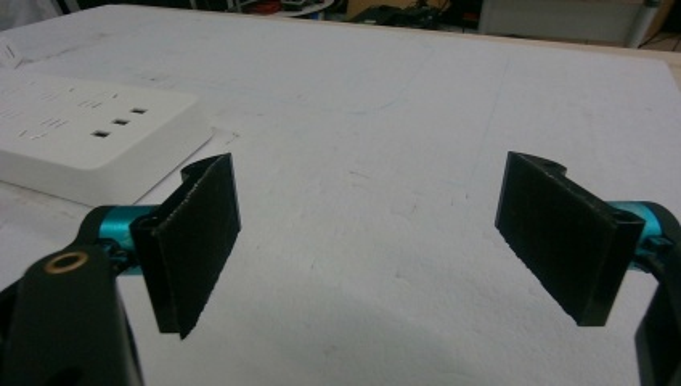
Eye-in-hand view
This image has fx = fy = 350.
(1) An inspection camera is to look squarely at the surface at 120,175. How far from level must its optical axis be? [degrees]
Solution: 1 deg
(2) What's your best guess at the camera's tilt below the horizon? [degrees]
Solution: 40 deg
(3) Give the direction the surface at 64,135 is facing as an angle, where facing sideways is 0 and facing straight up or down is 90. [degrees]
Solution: 89 deg
